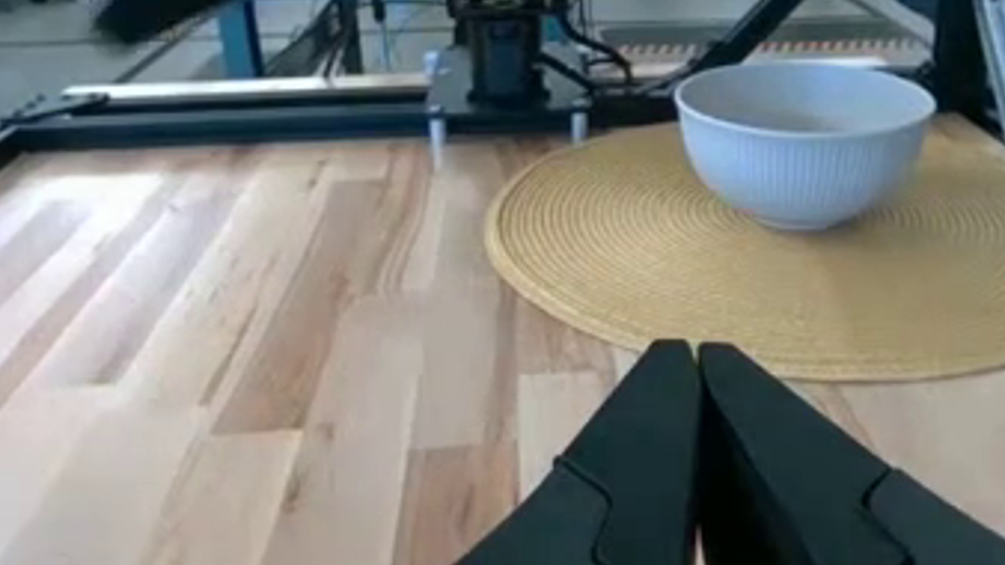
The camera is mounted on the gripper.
(1) Was the camera aimed too far left to have the bowl at (807,141) centred?
Solution: Yes.
(2) Which half of the photo could you skip when looking for the bowl at (807,141), left or right?
Solution: Left.
